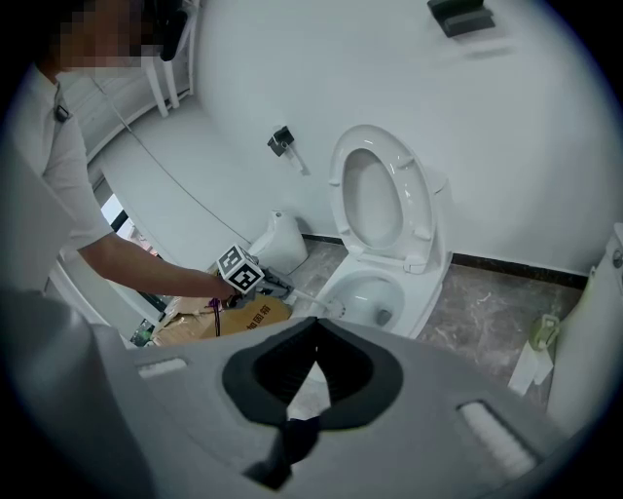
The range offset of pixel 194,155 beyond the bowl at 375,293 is 0.72 m.
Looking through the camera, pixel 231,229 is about 1.68 m away.
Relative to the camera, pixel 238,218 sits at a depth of 1.71 m.
